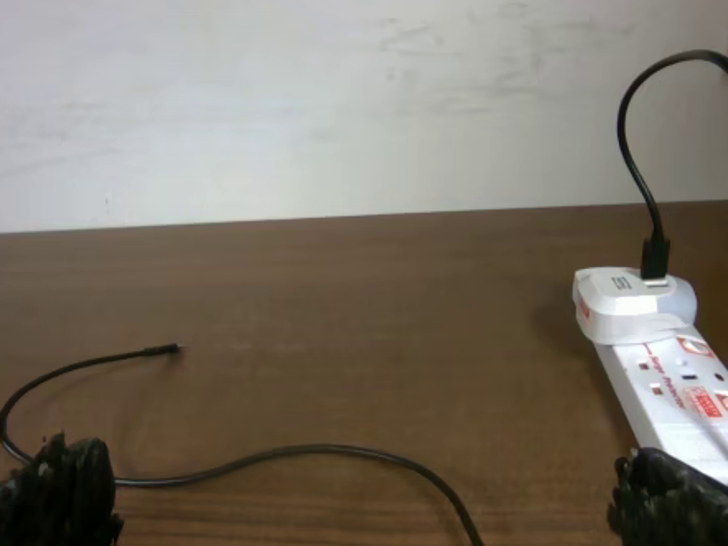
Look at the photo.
* **lens-to-surface at (365, 368) distance (cm):** 38.9
* **sensor-to-surface at (715, 109) distance (cm):** 55.3
* **distance from camera to the surface at (71, 294) (cm):** 52.2
